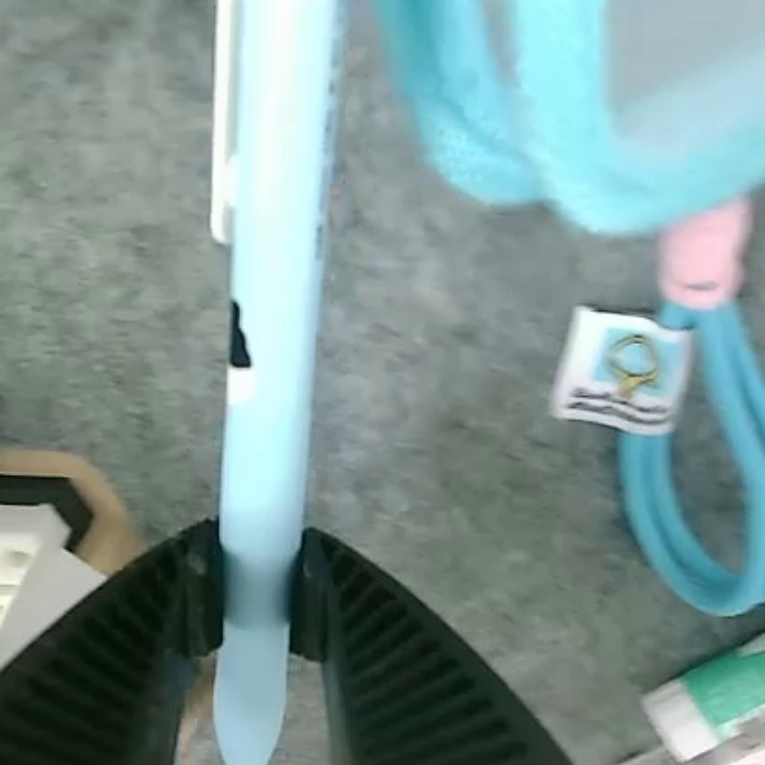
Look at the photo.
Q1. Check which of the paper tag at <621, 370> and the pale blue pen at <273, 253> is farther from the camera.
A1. the paper tag

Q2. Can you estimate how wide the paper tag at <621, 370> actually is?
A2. 3.2 cm

